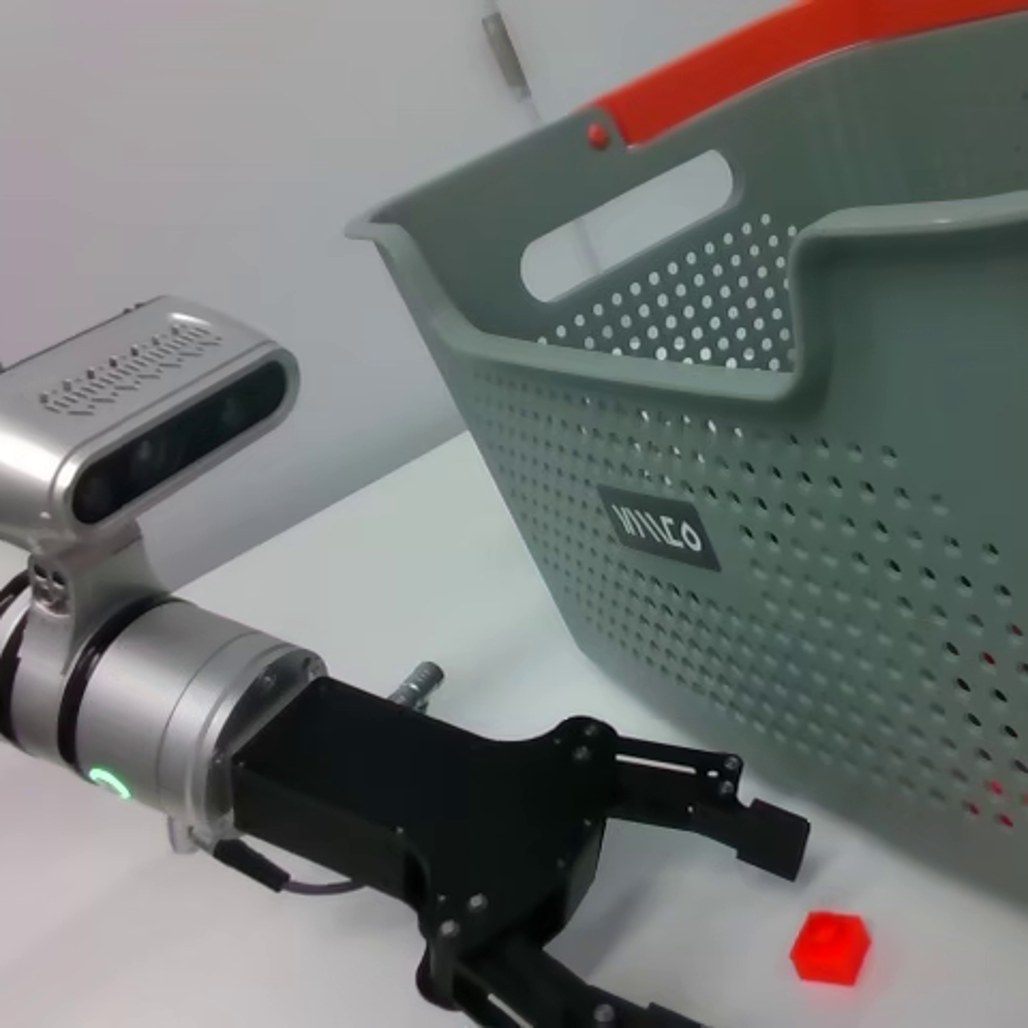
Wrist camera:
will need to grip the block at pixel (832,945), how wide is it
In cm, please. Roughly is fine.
2 centimetres
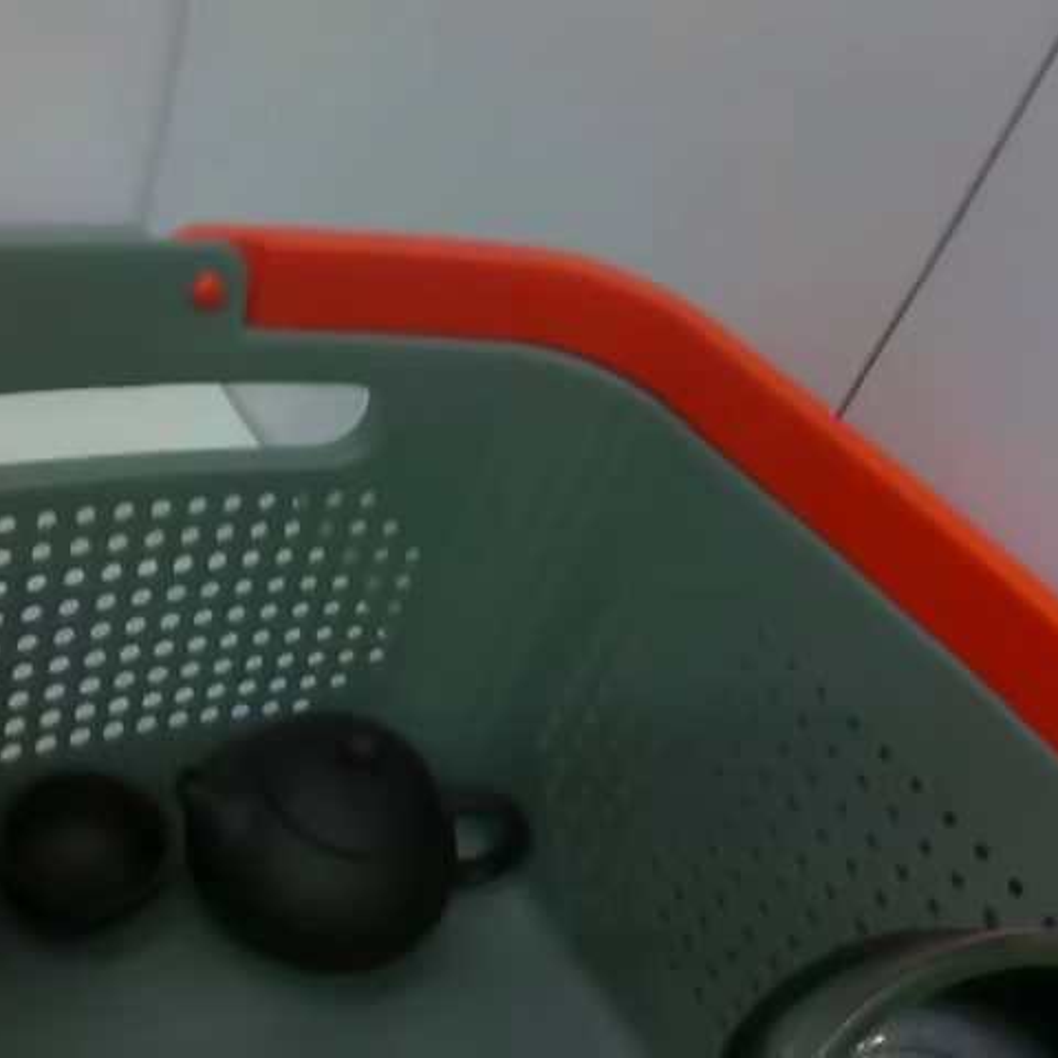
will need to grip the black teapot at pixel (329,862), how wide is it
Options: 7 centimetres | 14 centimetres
7 centimetres
